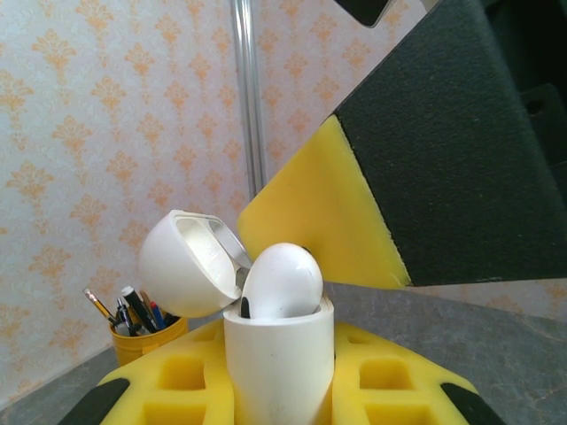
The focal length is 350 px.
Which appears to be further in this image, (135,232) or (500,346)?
(135,232)

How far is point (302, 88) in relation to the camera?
2.542 feet

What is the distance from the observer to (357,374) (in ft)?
0.208

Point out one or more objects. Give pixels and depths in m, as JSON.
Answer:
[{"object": "white earbud", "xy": [282, 282], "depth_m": 0.064}, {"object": "white charging case", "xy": [279, 363], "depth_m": 0.057}]

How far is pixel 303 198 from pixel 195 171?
2.312ft

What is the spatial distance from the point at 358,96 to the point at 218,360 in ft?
0.185

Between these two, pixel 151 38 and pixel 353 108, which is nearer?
pixel 353 108

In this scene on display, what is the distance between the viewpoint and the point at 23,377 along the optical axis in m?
0.505

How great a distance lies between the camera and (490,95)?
0.057 meters

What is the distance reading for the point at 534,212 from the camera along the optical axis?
5.9 centimetres

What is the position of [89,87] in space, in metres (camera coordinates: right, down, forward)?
(-0.304, -0.202, 0.554)

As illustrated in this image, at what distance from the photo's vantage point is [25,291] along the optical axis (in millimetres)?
500

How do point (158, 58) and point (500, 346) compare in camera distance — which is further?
point (158, 58)

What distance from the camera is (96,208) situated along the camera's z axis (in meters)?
0.577

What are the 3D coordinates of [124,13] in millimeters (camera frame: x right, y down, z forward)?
(-265, -342, 592)

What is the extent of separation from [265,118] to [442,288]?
54.8cm

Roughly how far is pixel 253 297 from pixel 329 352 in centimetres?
1.7

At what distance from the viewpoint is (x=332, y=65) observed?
28.52 inches
